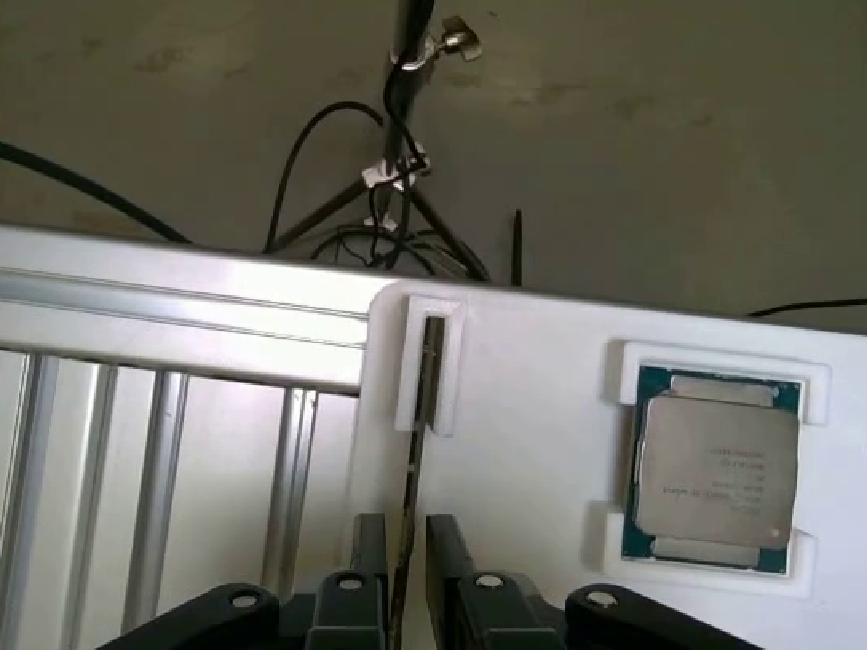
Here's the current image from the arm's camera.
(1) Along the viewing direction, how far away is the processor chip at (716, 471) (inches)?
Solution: approximately 6.7 inches
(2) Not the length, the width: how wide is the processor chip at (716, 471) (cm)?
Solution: approximately 4.4 centimeters
